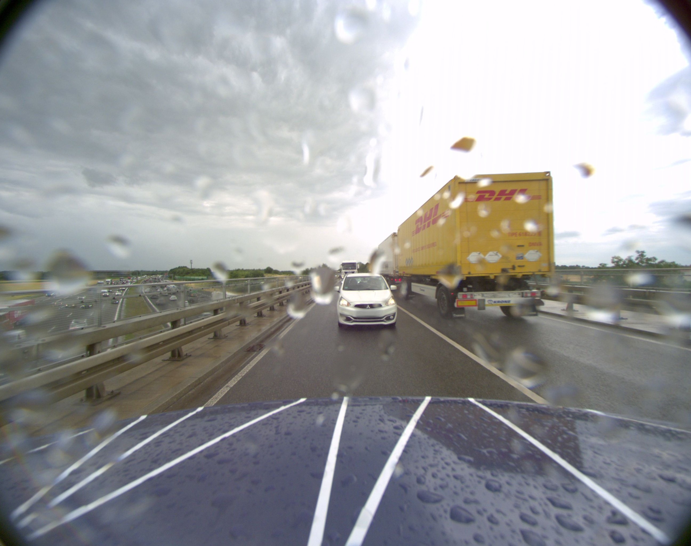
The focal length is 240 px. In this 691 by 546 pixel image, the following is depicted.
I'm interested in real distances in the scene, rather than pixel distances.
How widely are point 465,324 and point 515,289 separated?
1860mm

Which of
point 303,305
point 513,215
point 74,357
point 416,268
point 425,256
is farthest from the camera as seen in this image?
point 303,305

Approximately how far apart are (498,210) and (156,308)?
275 inches

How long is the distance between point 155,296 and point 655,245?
9.36 meters

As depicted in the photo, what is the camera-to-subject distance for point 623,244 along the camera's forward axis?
14.3 feet

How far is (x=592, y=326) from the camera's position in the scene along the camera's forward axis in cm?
462

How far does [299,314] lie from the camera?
9.81 m

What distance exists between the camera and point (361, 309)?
6043 millimetres

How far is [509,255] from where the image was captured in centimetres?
419

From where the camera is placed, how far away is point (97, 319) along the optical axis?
3.82m

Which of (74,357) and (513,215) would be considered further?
(513,215)

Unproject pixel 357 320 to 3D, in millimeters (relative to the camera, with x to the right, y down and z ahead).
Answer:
(261, 1062, 5779)

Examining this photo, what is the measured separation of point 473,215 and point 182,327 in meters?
6.19

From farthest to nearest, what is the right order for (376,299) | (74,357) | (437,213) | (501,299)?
(437,213)
(376,299)
(501,299)
(74,357)

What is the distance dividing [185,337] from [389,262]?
14004 millimetres

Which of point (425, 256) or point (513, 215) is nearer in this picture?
point (513, 215)

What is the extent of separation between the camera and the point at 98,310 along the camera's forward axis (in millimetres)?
3885

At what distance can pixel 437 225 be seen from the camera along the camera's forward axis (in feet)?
24.7

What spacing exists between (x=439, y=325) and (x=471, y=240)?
2870 mm

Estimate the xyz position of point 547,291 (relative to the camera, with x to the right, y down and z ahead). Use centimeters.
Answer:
(387, 31, 469)

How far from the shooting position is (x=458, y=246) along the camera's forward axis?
6140mm

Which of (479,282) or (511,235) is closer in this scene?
(511,235)

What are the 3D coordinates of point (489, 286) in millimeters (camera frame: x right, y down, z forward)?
(2881, 217, 4911)
